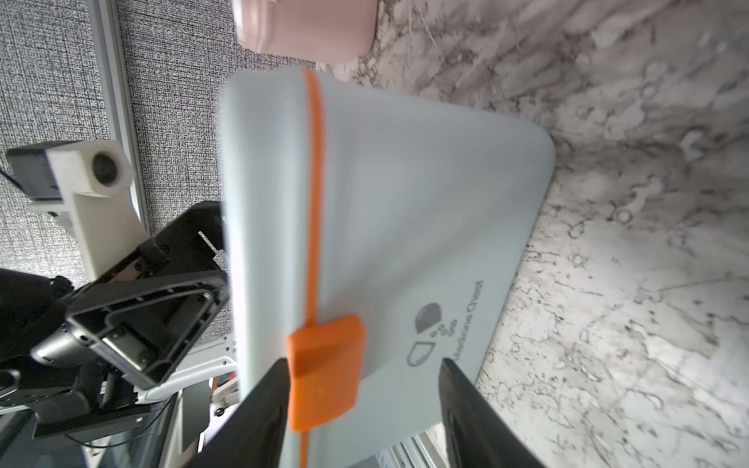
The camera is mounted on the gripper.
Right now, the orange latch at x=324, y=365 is 1.6 cm from the gripper tips.
